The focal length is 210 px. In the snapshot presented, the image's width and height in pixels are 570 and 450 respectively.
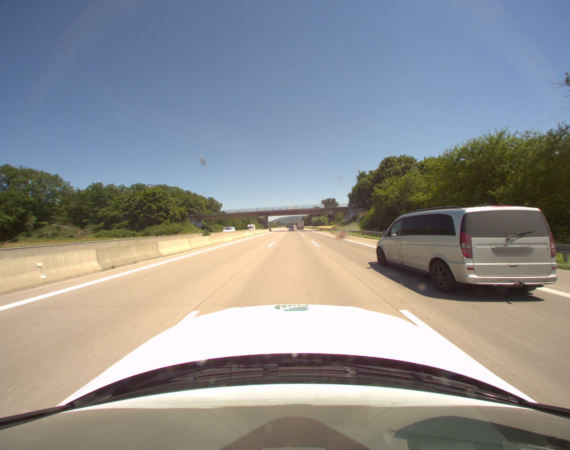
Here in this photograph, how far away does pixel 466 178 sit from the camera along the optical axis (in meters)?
17.8

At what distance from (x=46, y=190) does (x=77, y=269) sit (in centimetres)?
8426

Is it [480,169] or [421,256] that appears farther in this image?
[480,169]

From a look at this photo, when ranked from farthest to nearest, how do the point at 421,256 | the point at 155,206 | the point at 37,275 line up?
the point at 155,206, the point at 37,275, the point at 421,256

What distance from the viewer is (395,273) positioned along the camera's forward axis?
6637mm

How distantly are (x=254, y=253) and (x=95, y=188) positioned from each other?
87660mm

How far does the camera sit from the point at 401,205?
86.8 feet

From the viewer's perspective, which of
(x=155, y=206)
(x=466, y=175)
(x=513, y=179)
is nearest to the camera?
(x=513, y=179)

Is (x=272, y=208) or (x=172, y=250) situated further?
(x=272, y=208)

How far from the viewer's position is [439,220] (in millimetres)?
4938

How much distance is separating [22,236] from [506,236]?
90735mm

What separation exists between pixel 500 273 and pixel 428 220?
2125 millimetres

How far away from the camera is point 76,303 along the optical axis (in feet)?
14.7

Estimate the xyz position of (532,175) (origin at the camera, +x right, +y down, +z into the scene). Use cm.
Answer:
(1372, -270, 1201)

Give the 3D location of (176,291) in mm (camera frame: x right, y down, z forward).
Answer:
(-2735, 1613, 5167)

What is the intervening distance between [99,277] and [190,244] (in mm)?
8173

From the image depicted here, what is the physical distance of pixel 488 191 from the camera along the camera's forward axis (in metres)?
15.8

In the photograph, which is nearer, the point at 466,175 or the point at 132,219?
the point at 466,175

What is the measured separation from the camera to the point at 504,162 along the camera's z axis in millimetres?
14924

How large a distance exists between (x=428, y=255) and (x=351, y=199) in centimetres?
6910

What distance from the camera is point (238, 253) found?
12.5 meters

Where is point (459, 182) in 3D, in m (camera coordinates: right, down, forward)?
(14.80, -3.50, 18.53)

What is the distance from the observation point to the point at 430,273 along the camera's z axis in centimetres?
530
